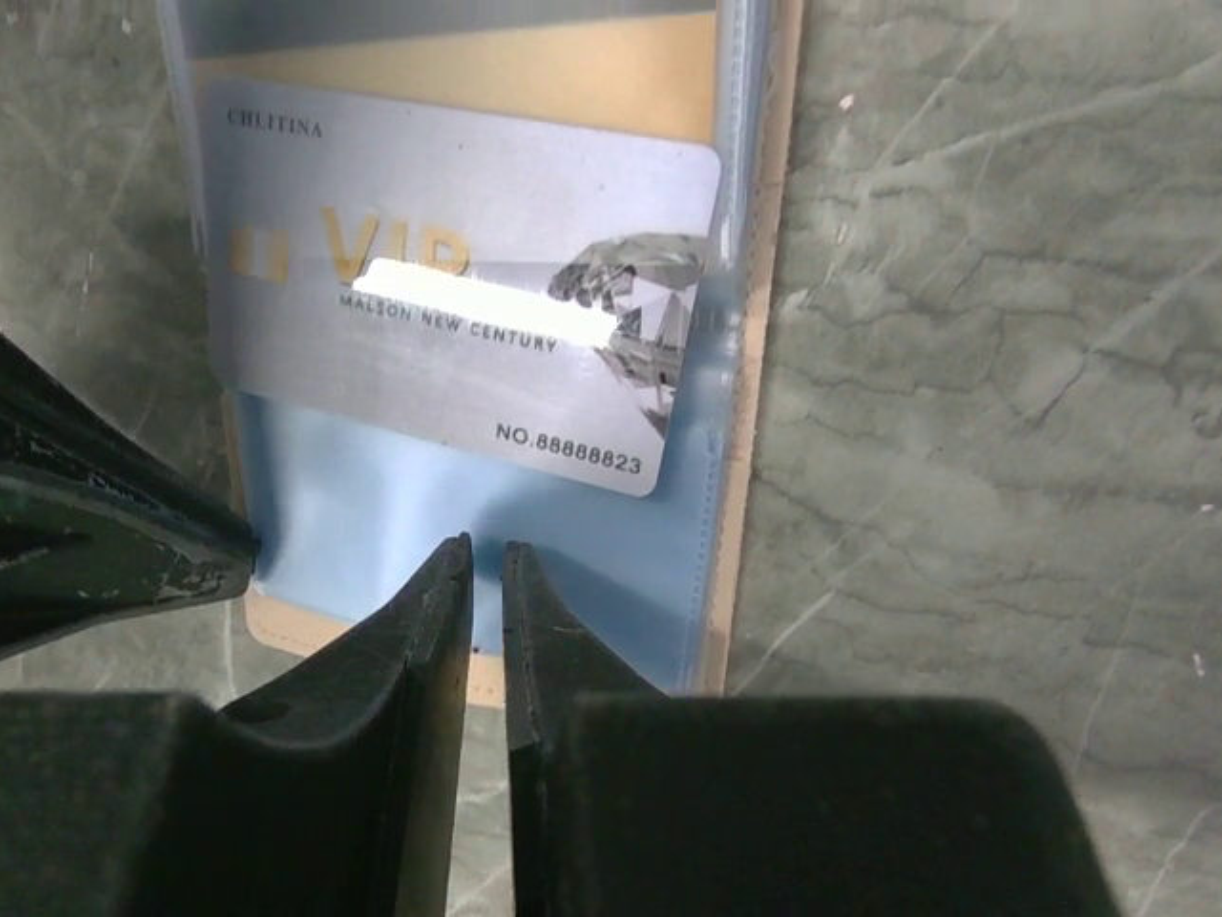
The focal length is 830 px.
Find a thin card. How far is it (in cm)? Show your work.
Position in the image: (459, 249)
Endpoints: (417, 436), (465, 110)
Apparent span = sqrt((465 - 417)**2 + (436 - 110)**2) = 330 px
Actual span ~ 5.3 cm
Distance = focal length * actual span / apparent span = 830 * 5.3 / 330 = 13.3 cm
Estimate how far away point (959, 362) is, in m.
0.122
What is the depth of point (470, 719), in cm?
17.2
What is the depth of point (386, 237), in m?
0.134
